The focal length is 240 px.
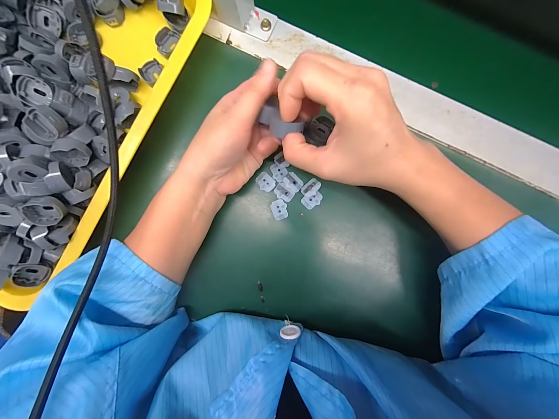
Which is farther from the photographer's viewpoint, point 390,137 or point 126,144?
point 126,144

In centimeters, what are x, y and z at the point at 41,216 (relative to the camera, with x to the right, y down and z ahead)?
(-22.3, 0.7, 22.2)

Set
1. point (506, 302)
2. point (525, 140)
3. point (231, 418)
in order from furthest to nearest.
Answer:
point (525, 140) > point (506, 302) > point (231, 418)

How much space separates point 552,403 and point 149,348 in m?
0.287

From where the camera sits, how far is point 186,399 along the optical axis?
0.641 feet

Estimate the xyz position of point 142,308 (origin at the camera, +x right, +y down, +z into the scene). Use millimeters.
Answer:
(-122, 88, 211)

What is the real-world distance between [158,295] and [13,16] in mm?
308

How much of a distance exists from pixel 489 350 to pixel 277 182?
23.7cm

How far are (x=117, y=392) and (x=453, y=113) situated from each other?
1.306ft

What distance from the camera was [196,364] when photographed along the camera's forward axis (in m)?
0.213

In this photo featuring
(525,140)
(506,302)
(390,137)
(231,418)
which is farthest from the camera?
(525,140)

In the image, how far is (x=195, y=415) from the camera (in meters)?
0.189

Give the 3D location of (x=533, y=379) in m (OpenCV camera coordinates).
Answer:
(0.177, 0.119, 0.166)

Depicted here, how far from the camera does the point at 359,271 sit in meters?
0.266

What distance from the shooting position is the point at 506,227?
7.12 inches

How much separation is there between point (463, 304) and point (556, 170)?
200 mm

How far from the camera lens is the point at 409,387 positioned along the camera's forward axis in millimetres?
179

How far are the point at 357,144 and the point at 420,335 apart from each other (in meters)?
0.229

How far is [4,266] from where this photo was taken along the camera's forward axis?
0.225m

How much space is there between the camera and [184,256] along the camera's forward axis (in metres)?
0.229

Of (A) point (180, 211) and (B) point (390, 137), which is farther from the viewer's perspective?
(A) point (180, 211)

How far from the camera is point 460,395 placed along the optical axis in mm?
191
